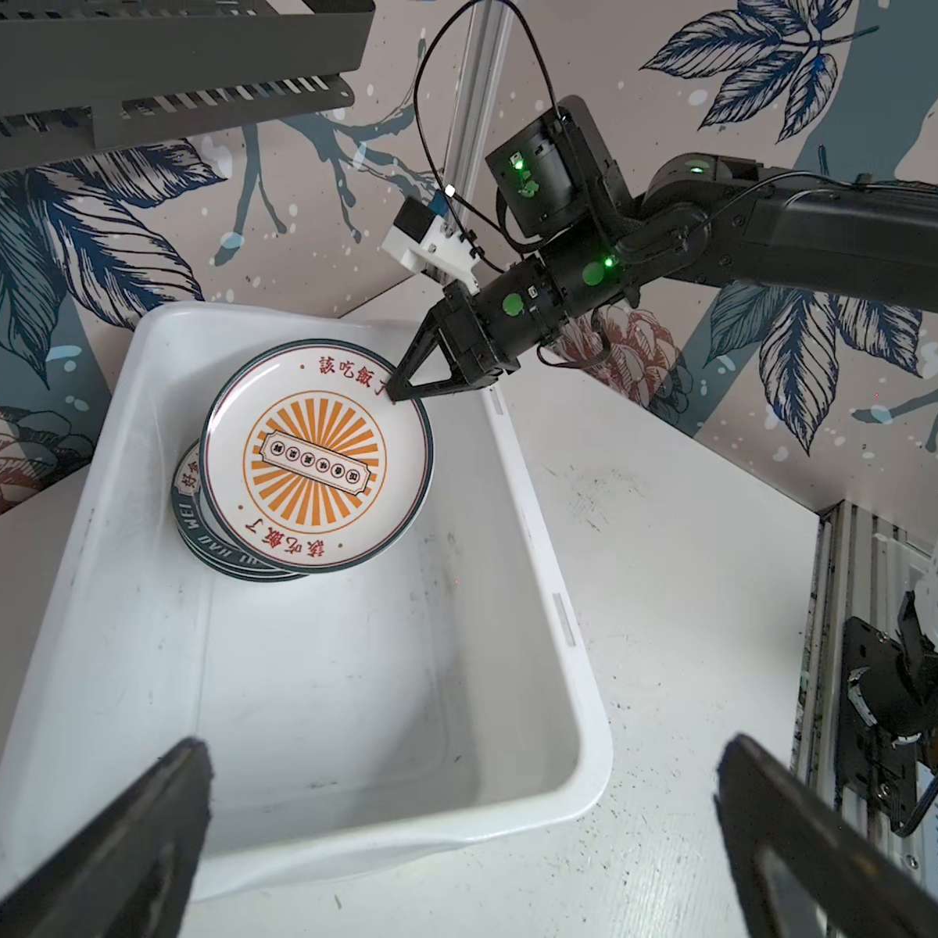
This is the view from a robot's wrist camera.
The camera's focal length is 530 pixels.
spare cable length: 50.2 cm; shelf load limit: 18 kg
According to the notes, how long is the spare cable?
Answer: 50.2 cm
What is the current distance between the fingertips and the sunburst plate at (x=316, y=454) in cm?
Answer: 35.8 cm
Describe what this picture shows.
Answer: A black robot arm grips the edge of a round decorated plate over a white plastic bin on a white table, with leaf-and-flower patterned walls behind.
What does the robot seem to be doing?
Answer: Moving plates in or out of a bin
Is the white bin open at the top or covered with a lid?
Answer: The white bin is open at the top.
